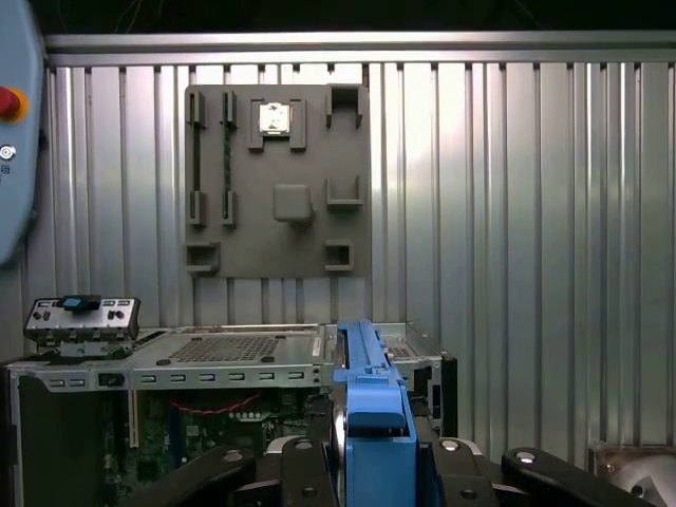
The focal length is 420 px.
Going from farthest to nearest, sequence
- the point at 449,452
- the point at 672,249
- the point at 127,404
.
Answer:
the point at 672,249
the point at 127,404
the point at 449,452

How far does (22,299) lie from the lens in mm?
473

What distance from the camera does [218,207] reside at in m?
0.464

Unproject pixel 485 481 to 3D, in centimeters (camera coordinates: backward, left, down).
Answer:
(-9.3, -3.3, 5.0)

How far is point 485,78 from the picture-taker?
478mm

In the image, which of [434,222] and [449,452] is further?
[434,222]

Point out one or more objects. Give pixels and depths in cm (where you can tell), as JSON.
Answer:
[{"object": "grey fixture board", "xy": [276, 180]}, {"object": "ribbed metal table", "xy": [529, 211], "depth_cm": 48.0}, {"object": "disk", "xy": [364, 386], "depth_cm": 13.8}]

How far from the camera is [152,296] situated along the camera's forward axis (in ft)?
1.565

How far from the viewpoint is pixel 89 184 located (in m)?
0.473

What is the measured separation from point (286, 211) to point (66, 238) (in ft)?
1.000

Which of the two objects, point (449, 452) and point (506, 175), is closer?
point (449, 452)

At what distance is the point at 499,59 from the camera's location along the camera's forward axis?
47.5 centimetres

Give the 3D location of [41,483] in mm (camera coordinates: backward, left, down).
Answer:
(-344, 246, 187)

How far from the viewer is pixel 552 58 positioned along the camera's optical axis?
476 mm

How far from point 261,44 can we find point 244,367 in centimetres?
36.4

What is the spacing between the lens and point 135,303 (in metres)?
0.355

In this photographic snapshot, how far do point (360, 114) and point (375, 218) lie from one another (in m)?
0.115

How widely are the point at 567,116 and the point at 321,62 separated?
0.291 m
